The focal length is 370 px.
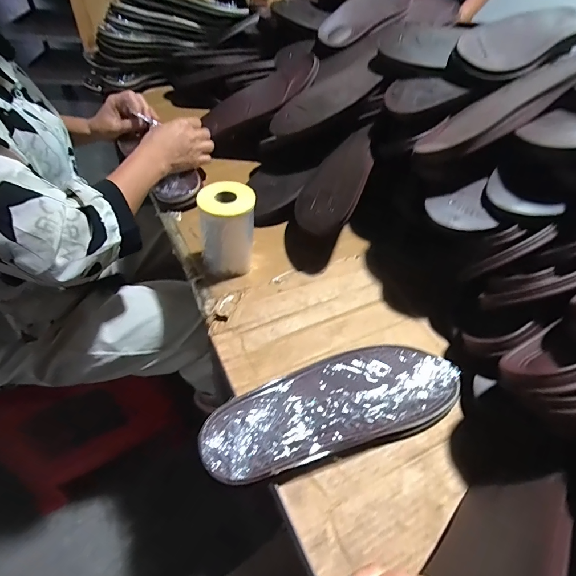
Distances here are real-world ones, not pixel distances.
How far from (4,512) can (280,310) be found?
1311mm

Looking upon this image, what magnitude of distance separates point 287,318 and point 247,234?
0.116 metres

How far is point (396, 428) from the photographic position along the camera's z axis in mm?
359

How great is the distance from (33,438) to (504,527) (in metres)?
1.267

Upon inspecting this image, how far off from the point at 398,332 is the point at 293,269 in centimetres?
16.2

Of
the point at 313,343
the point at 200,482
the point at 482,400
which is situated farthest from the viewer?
the point at 200,482

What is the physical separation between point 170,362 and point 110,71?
68.4 cm

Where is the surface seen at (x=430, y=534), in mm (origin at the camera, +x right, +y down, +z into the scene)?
(125, 217, 323)

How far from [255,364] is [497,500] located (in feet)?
0.845

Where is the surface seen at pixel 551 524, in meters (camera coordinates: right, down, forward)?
(0.183, 0.165, 0.256)

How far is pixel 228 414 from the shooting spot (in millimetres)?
349

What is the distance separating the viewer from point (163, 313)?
2.012ft

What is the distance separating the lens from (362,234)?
57.8cm

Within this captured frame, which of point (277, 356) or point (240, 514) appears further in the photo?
point (240, 514)

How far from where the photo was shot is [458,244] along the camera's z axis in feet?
1.503

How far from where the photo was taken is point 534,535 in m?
0.254

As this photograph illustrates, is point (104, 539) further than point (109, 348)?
Yes

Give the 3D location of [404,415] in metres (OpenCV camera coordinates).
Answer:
(0.116, 0.128, 0.369)

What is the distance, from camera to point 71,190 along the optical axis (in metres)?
0.446

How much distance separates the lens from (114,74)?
855 mm

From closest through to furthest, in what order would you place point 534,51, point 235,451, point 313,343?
point 235,451 → point 313,343 → point 534,51

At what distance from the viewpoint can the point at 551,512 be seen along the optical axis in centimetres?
26.4

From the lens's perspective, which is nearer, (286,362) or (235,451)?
(235,451)
